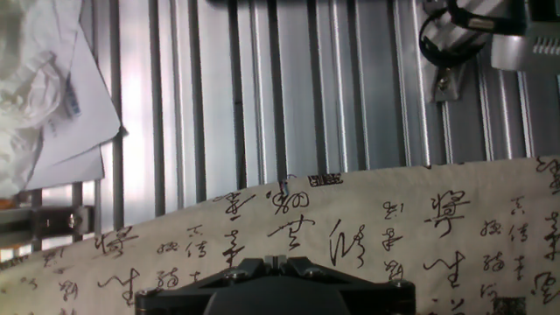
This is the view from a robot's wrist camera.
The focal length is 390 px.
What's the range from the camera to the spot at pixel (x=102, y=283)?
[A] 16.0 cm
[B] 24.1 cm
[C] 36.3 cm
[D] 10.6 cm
C
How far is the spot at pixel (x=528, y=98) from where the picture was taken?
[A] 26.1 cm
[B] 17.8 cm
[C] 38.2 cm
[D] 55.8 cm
C
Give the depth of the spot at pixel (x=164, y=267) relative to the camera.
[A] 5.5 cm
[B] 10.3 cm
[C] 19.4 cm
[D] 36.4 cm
D
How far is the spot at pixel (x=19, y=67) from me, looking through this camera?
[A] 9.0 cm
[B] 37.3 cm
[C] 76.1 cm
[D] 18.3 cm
B
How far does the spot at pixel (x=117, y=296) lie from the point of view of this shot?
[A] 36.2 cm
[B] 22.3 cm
A
